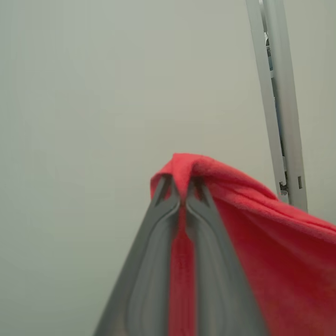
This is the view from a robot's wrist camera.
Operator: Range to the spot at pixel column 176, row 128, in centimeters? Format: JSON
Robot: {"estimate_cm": 47.5}
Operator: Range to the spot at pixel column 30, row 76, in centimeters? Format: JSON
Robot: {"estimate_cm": 42.5}
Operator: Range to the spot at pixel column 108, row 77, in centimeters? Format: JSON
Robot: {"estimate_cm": 44.1}
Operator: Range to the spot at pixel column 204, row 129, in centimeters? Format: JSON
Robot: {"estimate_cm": 48.3}
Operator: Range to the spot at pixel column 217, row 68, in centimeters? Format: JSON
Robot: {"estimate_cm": 46.1}
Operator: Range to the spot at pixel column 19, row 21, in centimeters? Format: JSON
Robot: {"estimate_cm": 40.5}
